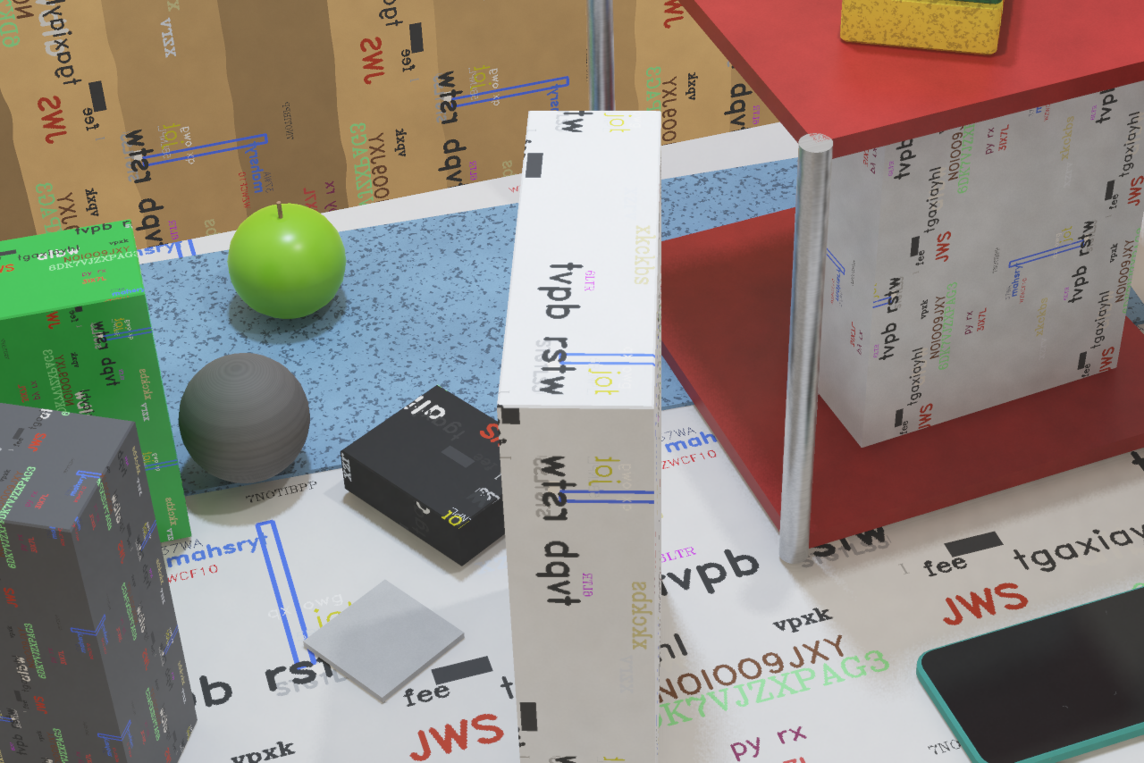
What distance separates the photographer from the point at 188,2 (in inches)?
62.54

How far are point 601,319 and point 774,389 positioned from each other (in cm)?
38.0

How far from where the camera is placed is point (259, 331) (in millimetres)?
1224

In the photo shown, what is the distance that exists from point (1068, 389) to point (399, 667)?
38.8 centimetres

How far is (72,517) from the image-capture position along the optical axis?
0.847 meters

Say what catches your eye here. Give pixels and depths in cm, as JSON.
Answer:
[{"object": "tile", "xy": [383, 640], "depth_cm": 104.1}, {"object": "ball", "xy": [244, 417], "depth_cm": 108.5}]

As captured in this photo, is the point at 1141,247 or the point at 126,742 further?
the point at 1141,247

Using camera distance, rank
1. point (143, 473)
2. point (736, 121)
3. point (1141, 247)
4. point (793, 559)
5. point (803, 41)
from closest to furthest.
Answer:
point (143, 473), point (803, 41), point (793, 559), point (1141, 247), point (736, 121)

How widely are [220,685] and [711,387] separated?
309 mm

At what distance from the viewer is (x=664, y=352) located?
1.193 metres

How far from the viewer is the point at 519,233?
0.834 m

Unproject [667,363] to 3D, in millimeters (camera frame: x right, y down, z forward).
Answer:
(52, -10, 1194)

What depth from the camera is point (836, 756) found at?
98.5cm

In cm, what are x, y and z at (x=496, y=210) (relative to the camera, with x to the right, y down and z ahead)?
(-4.5, -10.2, 130.7)

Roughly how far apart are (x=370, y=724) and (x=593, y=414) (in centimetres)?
30.5

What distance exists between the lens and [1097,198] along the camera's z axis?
107.8 cm

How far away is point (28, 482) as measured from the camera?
864 mm
